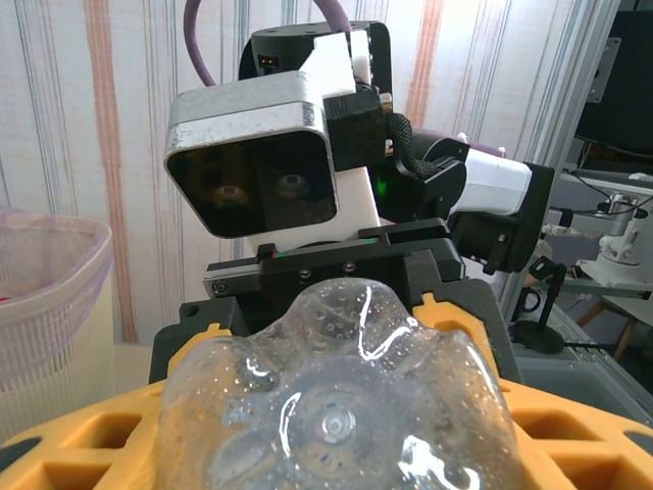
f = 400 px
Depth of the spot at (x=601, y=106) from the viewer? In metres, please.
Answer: 0.787 metres
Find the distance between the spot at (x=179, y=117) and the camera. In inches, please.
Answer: 4.0 inches
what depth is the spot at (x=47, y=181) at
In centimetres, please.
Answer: 71.4 centimetres
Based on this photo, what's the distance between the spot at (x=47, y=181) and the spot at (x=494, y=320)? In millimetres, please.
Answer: 822 millimetres
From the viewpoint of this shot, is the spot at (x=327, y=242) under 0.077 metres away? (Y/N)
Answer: N
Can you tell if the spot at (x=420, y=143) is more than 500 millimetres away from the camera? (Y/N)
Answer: N
